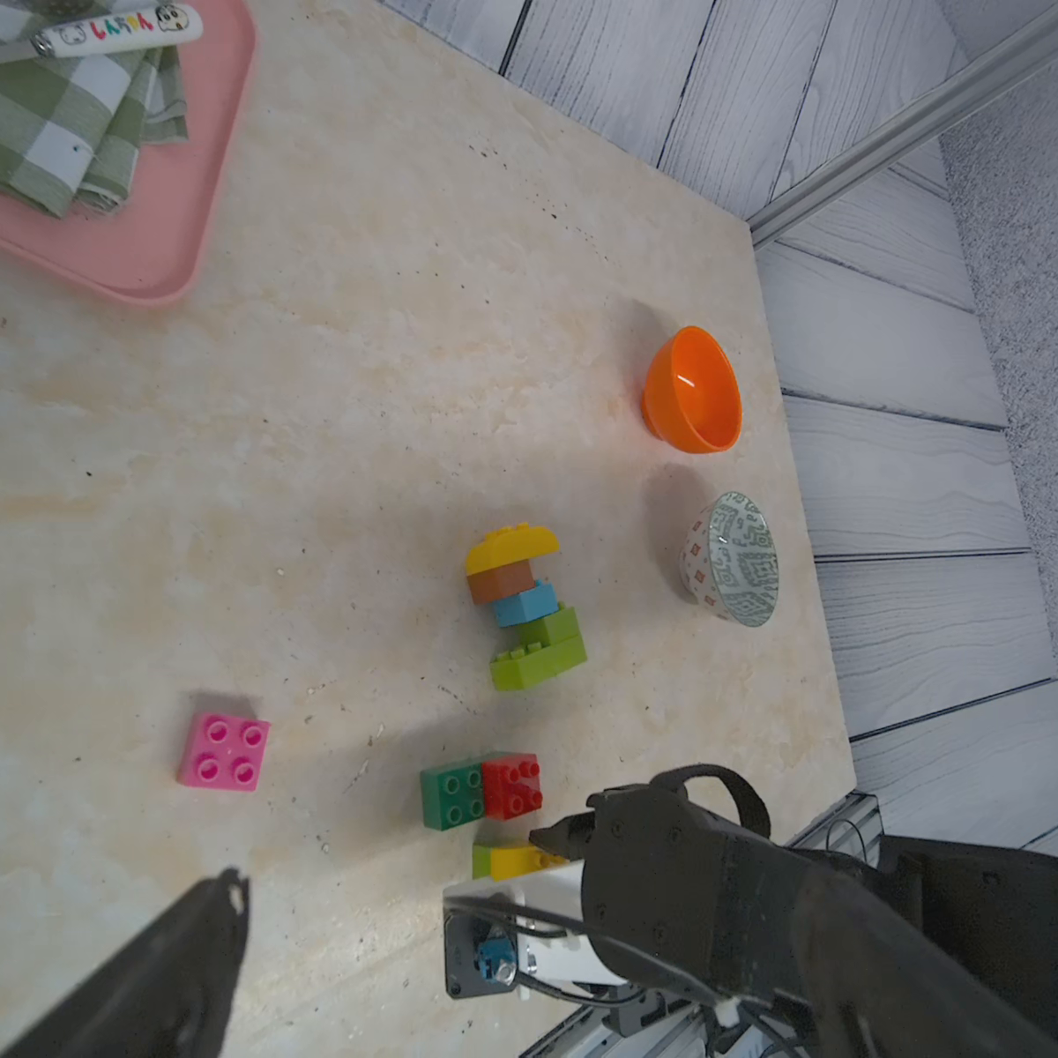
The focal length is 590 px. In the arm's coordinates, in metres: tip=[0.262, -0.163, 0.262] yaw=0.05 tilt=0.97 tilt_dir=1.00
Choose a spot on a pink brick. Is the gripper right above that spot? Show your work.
Pink brick: pixel (225, 751)
Going straight down, the gripper lands at: (171, 789)
Gap right in the picture ≈ 0.017 m
Gap up in the picture ≈ 0.016 m
Picture right, in the arm's axes = (cos(yaw), sin(yaw)) = (cos(0.05), sin(0.05)) = (0.999, 0.050)
Picture up, in the arm's axes = (-sin(yaw), cos(yaw)) = (-0.050, 0.999)
Move = gap right × picture right + gap up × picture up = 0.017 × (0.999, 0.050) + 0.016 × (-0.050, 0.999) = (0.016, 0.017) m
Target = tip + move = (0.262, -0.163) + (0.016, 0.017) = (0.278, -0.146) m
Distance to move = √(0.016² + 0.017²) = 0.023 m
Lined up (within 0.02 m)? 0.023 ≥ 0.02, so no
